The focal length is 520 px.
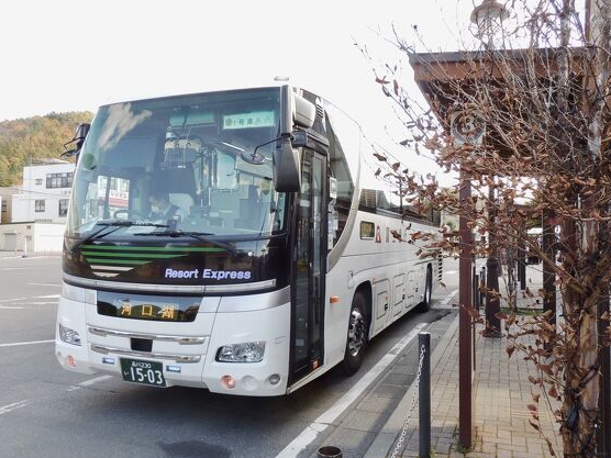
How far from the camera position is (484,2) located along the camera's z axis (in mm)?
2851

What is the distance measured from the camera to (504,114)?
288 cm

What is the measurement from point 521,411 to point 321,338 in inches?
81.9

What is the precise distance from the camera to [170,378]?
4.48 m

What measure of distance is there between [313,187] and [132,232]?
1.82 m

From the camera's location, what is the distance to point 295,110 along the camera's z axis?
189 inches

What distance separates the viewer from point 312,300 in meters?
5.21

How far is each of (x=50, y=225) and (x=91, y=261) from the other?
61.8m

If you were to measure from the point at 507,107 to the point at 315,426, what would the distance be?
346 centimetres

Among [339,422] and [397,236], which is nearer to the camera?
[397,236]

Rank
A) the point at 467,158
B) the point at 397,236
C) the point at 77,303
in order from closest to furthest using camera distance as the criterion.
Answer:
1. the point at 467,158
2. the point at 397,236
3. the point at 77,303

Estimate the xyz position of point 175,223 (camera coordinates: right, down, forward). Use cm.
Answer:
(-115, -5, 463)

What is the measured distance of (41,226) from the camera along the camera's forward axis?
59.1 metres

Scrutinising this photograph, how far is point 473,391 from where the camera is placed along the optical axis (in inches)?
175

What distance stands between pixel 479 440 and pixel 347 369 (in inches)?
94.9

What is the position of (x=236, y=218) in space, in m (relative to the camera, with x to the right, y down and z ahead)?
(-0.60, -0.10, 4.59)

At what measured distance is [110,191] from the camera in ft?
16.6

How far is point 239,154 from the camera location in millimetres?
4726

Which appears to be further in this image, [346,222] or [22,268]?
[22,268]

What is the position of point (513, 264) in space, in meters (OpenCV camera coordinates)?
(1.37, 0.23, 3.45)

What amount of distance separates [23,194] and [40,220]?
6565mm

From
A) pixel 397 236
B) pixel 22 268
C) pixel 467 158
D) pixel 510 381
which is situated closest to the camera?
pixel 467 158

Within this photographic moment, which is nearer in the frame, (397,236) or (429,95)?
(397,236)
